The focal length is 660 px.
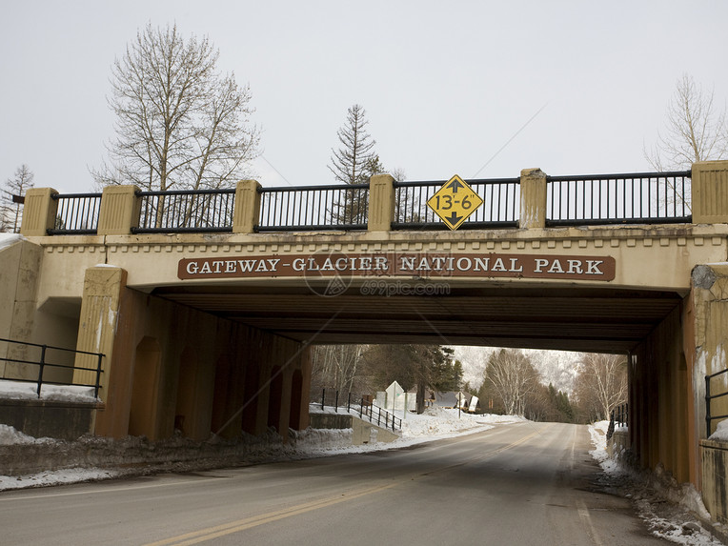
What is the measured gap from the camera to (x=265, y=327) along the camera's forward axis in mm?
23802

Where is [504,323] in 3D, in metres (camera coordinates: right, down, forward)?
(4.36, 1.57, 20.33)

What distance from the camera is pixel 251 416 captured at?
2336cm

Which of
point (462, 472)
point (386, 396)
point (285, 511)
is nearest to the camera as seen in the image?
point (285, 511)

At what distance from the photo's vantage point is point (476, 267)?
547 inches

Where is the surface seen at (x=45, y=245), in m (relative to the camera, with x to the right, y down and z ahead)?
(-8.39, -0.73, 17.52)

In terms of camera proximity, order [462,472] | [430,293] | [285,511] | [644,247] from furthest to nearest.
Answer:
1. [462,472]
2. [430,293]
3. [644,247]
4. [285,511]

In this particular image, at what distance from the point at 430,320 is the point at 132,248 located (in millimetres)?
9229

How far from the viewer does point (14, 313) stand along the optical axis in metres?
16.8

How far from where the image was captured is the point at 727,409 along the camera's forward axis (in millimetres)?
11086

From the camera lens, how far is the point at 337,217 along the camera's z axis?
56.0ft

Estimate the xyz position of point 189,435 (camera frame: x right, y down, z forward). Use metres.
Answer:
(-5.15, 4.80, 19.52)

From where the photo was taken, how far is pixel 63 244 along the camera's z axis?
57.0 ft

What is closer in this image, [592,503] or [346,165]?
[592,503]

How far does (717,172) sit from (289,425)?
757 inches

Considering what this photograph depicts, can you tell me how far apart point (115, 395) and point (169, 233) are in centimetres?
414

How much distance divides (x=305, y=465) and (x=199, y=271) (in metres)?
7.62

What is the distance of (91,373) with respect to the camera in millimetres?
15683

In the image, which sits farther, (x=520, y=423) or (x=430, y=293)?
(x=520, y=423)

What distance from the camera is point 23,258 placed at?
17.0m

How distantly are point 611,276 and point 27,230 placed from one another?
48.8 feet

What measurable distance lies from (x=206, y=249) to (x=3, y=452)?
6154 mm

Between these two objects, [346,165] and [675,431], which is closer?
[675,431]
